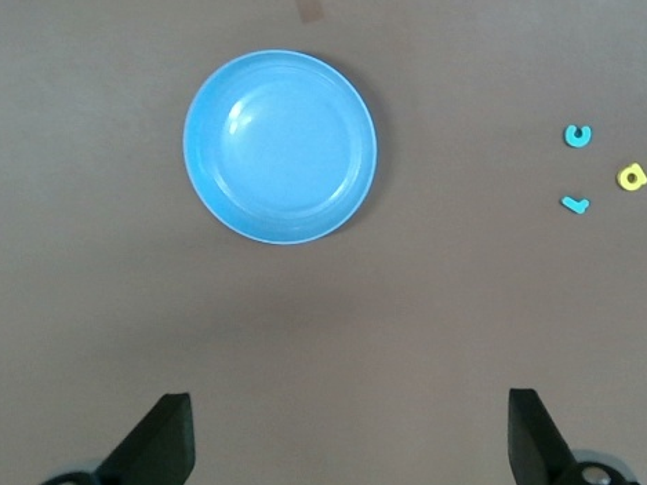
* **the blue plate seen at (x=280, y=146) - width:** 19.8 cm.
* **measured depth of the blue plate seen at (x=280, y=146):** 56.1 cm.
